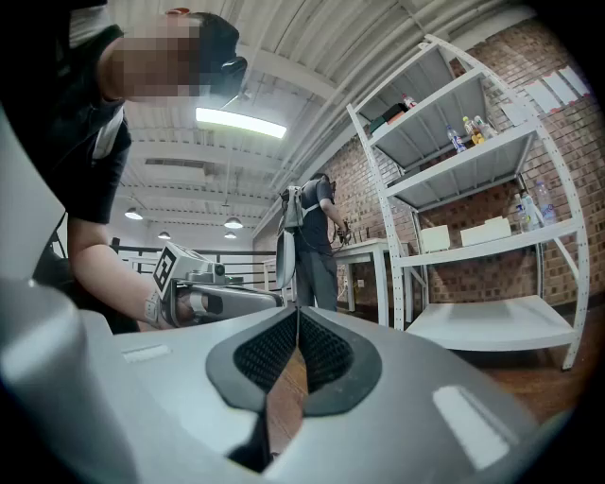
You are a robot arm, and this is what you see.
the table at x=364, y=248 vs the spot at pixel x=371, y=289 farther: The spot at pixel x=371, y=289.
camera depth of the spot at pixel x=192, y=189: 3.21 meters.
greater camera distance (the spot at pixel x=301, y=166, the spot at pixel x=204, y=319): The spot at pixel x=301, y=166.
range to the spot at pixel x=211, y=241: 4.77 meters.
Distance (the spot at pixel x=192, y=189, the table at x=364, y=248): 4.37 meters.
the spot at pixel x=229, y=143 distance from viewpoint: 2.05 meters.
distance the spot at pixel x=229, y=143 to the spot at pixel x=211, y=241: 3.85 meters.
